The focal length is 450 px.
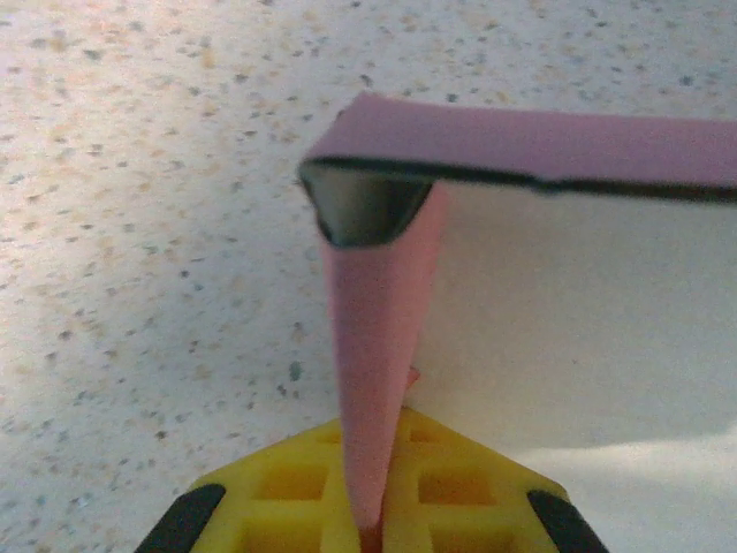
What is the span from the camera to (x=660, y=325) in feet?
0.430

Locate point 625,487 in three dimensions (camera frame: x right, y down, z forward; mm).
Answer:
(78, 64, 135)

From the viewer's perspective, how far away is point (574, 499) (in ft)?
0.437

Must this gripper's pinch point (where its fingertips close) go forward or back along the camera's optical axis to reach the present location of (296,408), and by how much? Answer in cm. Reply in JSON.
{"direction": "forward", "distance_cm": 3.5}

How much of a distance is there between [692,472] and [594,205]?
0.088m

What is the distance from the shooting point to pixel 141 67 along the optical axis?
126mm

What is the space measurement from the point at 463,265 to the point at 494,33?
0.230 feet

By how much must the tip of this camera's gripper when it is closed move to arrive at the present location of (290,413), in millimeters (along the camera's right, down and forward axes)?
(-23, 5, 35)

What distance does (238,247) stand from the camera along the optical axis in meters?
0.127

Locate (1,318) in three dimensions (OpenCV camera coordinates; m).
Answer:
(-0.101, 0.012, 0.122)

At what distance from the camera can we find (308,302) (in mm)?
128

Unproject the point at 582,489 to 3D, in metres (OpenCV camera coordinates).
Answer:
(0.064, 0.064, 0.133)

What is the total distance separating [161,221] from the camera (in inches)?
4.95

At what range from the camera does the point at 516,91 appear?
0.133 metres

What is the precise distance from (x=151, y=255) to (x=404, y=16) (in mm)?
101

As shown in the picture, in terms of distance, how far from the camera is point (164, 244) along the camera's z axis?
0.412 feet

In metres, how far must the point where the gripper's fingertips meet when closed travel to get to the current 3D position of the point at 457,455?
0.025

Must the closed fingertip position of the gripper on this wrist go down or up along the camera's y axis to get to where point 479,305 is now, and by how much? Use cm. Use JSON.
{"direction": "up", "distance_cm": 2.6}

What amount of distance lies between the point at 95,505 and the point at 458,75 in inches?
6.33

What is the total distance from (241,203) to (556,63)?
10.3 centimetres

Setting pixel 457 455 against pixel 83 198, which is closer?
pixel 457 455

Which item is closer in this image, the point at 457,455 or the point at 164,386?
the point at 457,455

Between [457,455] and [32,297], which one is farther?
[32,297]

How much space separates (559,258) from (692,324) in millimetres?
45

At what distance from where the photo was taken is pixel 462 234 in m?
0.128
